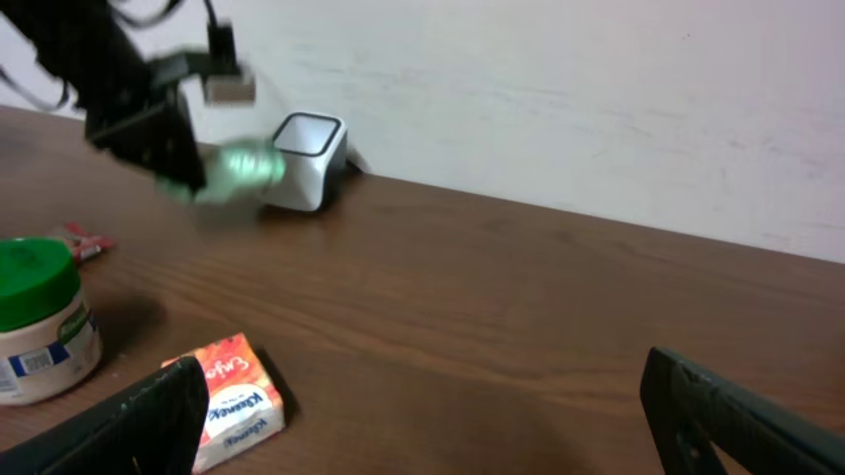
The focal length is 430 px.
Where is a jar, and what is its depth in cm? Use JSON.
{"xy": [50, 345], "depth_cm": 24.5}
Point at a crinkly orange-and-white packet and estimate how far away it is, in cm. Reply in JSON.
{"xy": [244, 420], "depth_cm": 23.5}
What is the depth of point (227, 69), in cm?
34.5
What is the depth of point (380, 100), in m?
0.587
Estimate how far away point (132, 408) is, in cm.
7.1
